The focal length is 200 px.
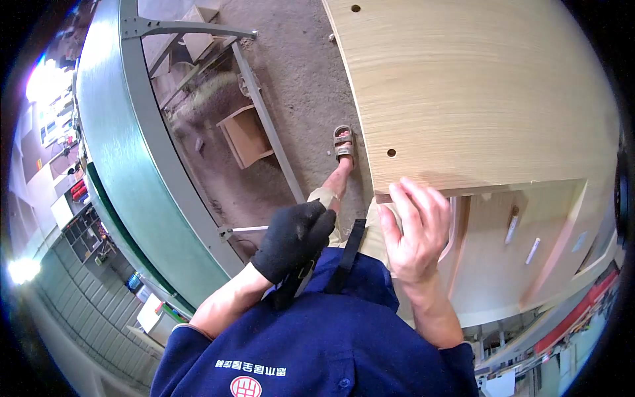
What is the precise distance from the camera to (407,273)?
0.23 metres

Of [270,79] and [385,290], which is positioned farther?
[270,79]

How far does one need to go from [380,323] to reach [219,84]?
58.75 inches

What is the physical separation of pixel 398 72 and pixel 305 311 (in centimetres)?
34.2

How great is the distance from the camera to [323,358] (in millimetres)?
176

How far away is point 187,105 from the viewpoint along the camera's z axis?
123.7 cm

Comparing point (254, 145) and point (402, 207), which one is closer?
point (402, 207)

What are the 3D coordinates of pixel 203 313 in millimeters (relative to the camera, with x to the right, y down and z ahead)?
(-185, 183, 248)

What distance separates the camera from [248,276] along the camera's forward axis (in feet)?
0.84

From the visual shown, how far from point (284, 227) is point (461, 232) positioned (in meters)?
0.34

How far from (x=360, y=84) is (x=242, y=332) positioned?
13.25 inches

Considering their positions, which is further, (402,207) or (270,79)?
(270,79)

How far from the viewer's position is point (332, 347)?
192 mm

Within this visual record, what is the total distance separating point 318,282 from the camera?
40.1 cm

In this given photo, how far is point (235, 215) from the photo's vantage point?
176.0 centimetres

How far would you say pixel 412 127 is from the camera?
0.22 metres

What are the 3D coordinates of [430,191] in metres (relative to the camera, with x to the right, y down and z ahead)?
(0.133, -0.008, 0.221)

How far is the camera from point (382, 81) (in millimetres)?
200

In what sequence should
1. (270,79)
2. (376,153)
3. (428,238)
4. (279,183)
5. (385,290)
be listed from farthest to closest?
(279,183)
(270,79)
(385,290)
(376,153)
(428,238)

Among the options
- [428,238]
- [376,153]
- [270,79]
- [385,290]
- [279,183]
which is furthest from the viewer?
[279,183]

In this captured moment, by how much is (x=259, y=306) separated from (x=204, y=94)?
1477 millimetres

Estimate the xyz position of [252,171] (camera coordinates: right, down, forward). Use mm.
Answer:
(-501, -200, 1469)

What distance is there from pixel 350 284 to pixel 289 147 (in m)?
1.05
